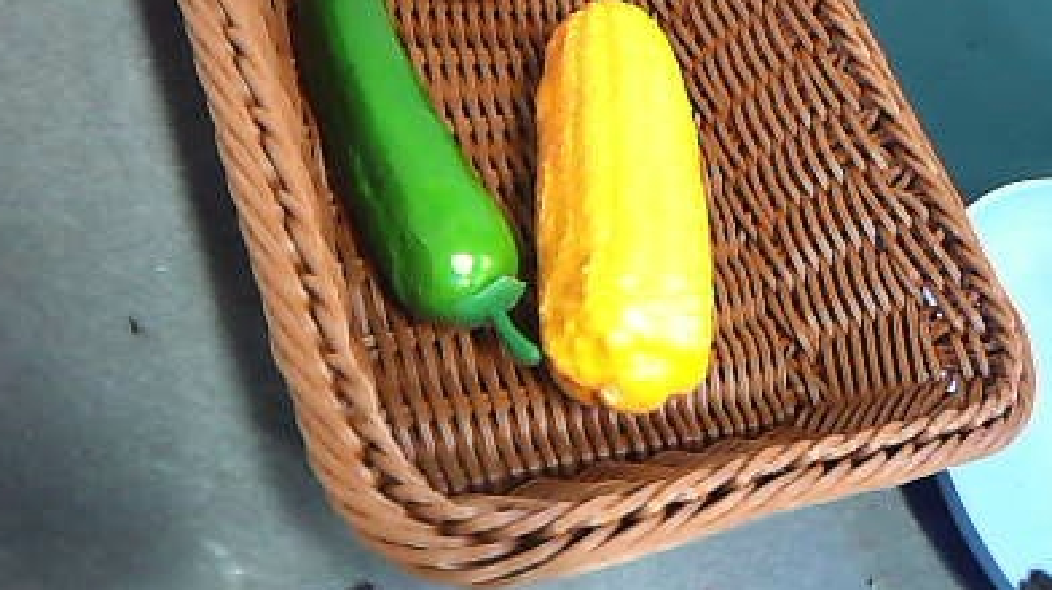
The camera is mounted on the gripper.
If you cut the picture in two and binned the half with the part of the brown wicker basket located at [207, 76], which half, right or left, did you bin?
left

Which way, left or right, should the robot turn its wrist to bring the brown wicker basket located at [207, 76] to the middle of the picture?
left

